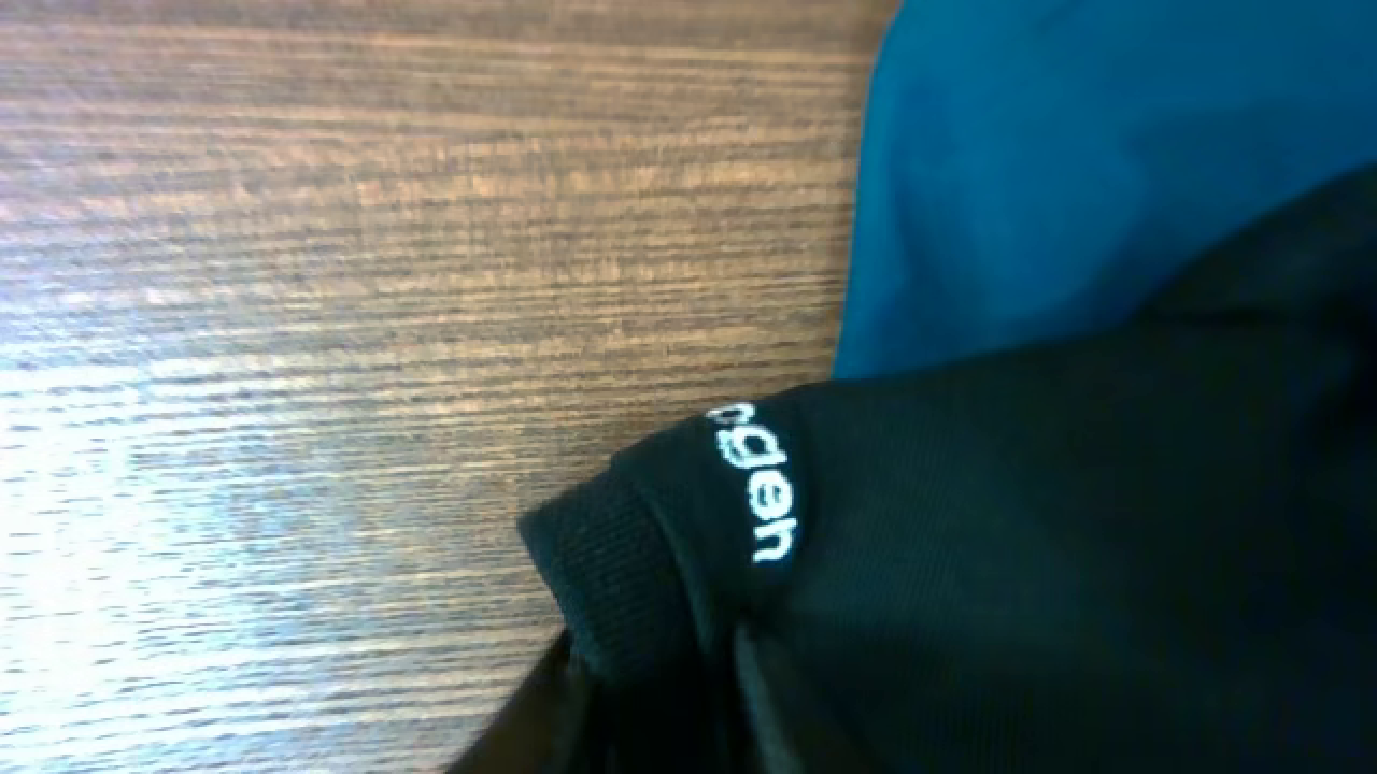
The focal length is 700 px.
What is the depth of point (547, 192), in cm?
11.4
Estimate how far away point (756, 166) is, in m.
0.12
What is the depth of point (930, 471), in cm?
10.0
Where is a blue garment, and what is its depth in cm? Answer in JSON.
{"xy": [1076, 149], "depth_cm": 11.9}
